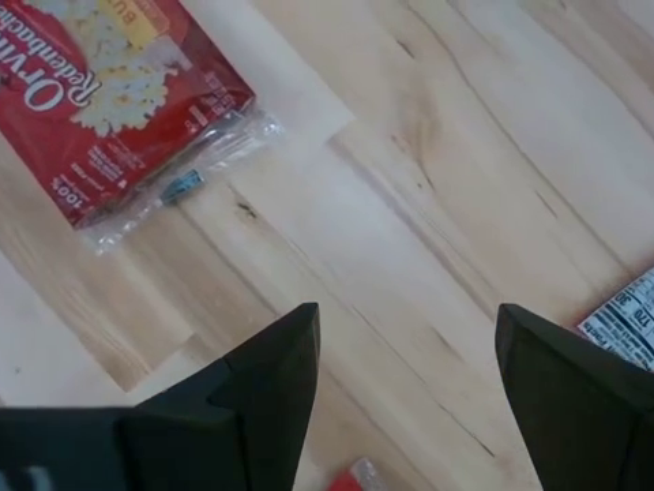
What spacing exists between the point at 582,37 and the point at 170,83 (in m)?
0.214

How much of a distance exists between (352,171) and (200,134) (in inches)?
2.93

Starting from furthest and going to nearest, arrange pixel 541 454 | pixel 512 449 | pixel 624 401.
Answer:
1. pixel 512 449
2. pixel 541 454
3. pixel 624 401

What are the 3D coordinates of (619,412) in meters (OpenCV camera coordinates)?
(0.041, 0.023, 0.057)

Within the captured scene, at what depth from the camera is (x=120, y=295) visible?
0.732 ft

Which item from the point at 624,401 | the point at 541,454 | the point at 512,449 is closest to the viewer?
the point at 624,401

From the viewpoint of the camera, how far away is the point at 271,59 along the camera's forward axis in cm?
23.0

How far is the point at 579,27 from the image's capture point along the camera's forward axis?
224mm

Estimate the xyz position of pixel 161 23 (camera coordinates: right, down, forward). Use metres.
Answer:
(-0.078, -0.105, 0.216)

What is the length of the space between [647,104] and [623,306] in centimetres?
11.1

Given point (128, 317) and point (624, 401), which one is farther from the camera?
point (128, 317)

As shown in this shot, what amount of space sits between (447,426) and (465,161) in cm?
13.3

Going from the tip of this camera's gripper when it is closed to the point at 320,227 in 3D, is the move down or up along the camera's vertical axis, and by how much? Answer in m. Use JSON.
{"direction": "up", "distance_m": 0.028}

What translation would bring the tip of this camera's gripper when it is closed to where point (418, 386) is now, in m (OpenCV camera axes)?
(0.024, 0.051, 0.106)

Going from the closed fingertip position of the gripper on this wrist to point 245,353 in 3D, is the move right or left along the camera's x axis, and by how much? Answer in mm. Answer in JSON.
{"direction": "left", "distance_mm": 35}

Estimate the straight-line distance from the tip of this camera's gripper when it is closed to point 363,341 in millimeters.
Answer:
112

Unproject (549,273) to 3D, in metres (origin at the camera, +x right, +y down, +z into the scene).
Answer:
(0.114, 0.014, 0.215)

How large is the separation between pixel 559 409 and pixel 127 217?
209 millimetres

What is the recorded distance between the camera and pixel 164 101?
8.40 inches

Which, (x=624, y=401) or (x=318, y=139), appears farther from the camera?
(x=318, y=139)

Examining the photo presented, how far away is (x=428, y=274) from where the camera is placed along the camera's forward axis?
0.217 meters

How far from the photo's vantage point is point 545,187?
21.8 cm

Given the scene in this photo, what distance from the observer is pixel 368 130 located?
0.225 metres

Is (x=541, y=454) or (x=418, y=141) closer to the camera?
(x=541, y=454)

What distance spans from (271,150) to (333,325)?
9.3 centimetres

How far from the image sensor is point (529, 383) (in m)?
0.084

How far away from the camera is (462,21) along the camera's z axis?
0.746ft
